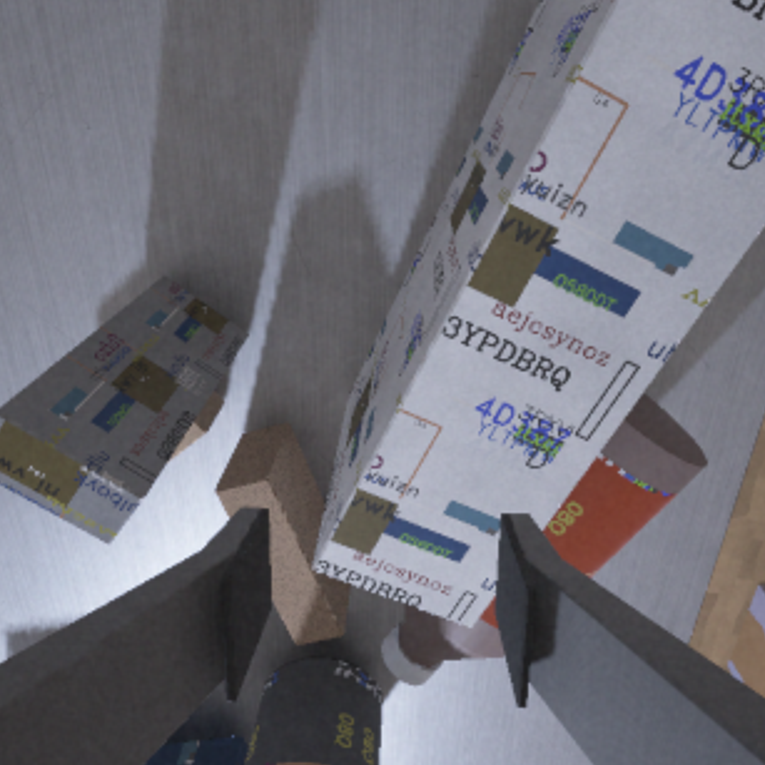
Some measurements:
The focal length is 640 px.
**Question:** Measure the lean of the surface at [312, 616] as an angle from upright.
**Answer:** 90 degrees

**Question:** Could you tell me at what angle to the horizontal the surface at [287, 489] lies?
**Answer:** 89 degrees

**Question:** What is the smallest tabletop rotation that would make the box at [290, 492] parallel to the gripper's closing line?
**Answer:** 72 degrees

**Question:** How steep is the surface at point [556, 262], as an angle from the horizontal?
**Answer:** 0 degrees

